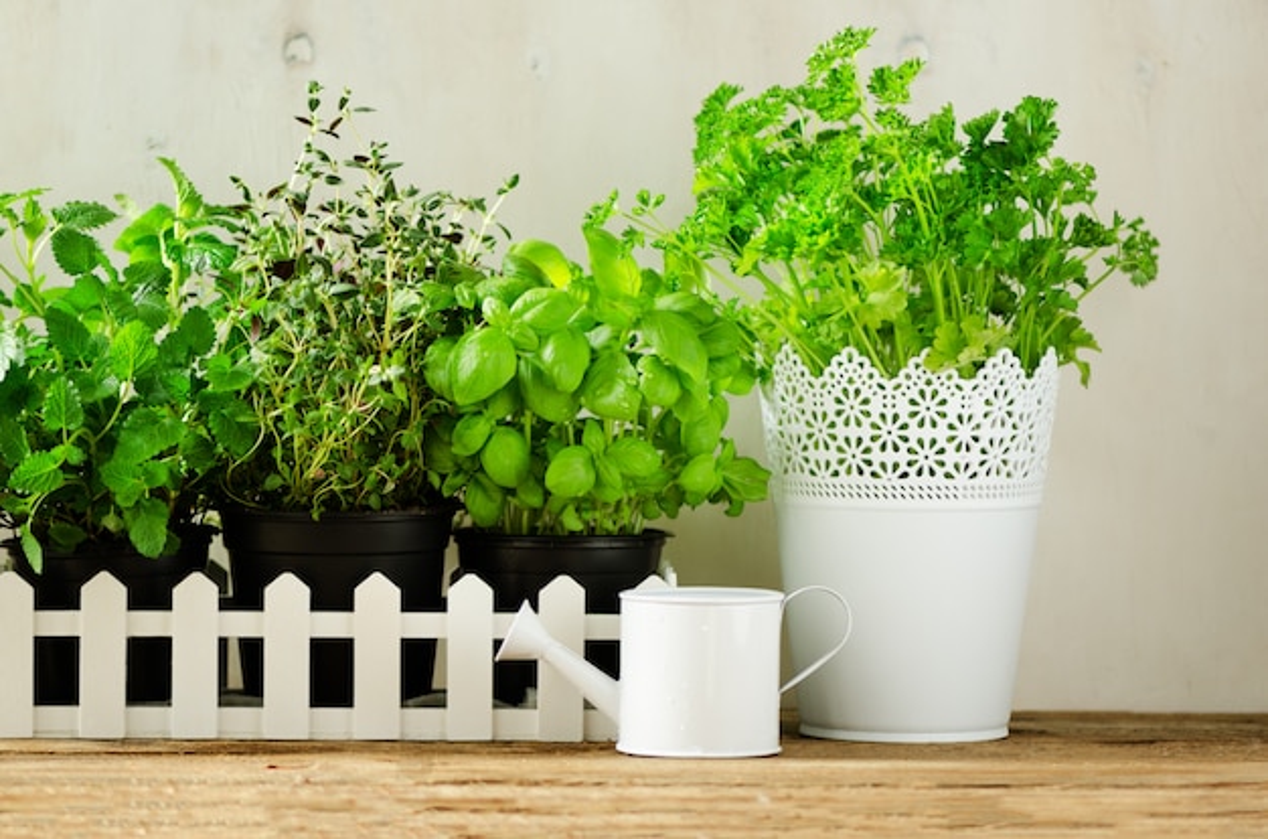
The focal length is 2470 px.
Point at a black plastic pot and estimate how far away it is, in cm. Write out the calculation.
Position in the image: (339, 580)
Endpoints: (231, 578), (440, 586)
Size in the image = sqrt((440 - 231)^2 + (586 - 578)^2) = 209 px
Actual size ≈ 9.8 cm
Distance from the camera = focal length * actual size / size in the image = 2470 * 9.8 / 209 = 115.8 cm
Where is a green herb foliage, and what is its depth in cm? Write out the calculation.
Position in the image: (900, 219)
Endpoints: (697, 167), (1143, 284)
Size in the image = sqrt((1143 - 697)^2 + (284 - 167)^2) = 461 px
Actual size ≈ 21.8 cm
Distance from the camera = focal length * actual size / size in the image = 2470 * 21.8 / 461 = 116.8 cm
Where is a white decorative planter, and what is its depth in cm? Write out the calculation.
Position in the image: (908, 538)
Endpoints: (908, 367), (912, 740)
Size in the image = sqrt((912 - 908)^2 + (740 - 367)^2) = 373 px
Actual size ≈ 17.7 cm
Distance from the camera = focal length * actual size / size in the image = 2470 * 17.7 / 373 = 117.2 cm
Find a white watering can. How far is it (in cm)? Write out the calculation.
Position in the image: (683, 667)
Endpoints: (497, 659), (825, 663)
Size in the image = sqrt((825 - 497)^2 + (663 - 659)^2) = 328 px
Actual size ≈ 14.5 cm
Distance from the camera = focal length * actual size / size in the image = 2470 * 14.5 / 328 = 109.2 cm
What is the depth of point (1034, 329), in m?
1.193
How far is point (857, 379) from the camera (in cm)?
116.9
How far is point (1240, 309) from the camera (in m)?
1.331
